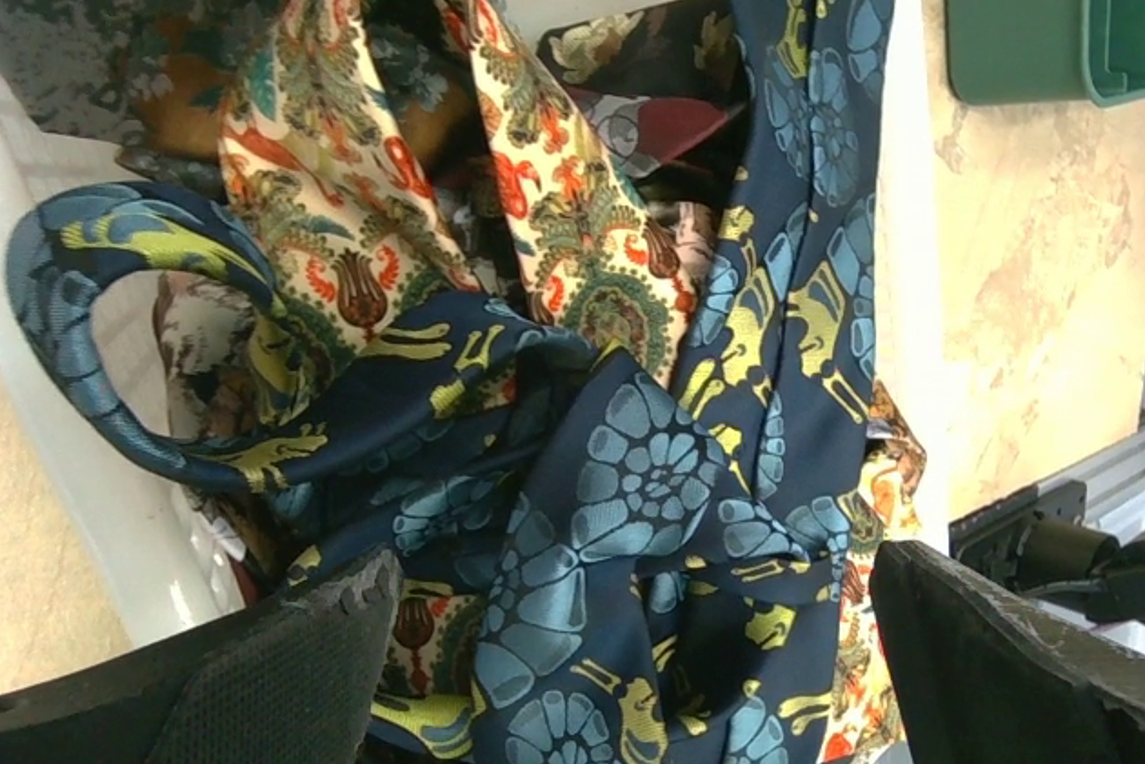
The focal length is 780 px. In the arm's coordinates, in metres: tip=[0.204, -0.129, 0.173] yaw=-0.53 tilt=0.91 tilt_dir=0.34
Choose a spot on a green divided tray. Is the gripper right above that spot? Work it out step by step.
Green divided tray: at (1029, 55)
Where the gripper would land: (543, 510)
Gap right in the picture ≈ 0.331 m
Gap up in the picture ≈ 0.171 m
Picture right, in the arm's axes = (cos(yaw), sin(yaw)) = (cos(-0.53), sin(-0.53)) = (0.863, -0.506)
Picture up, in the arm's axes = (-sin(yaw), cos(yaw)) = (0.506, 0.863)
Move = gap right · picture right + gap up · picture up = 0.331 · (0.863, -0.506) + 0.171 · (0.506, 0.863) = (0.372, -0.020) m
Target = tip + move = (0.204, -0.129) + (0.372, -0.020) = (0.576, -0.149) m
Distance to move = √(0.372² + (-0.020)²) = 0.373 m
Lined up (within 0.02 m)? 0.373 ≥ 0.02, so no
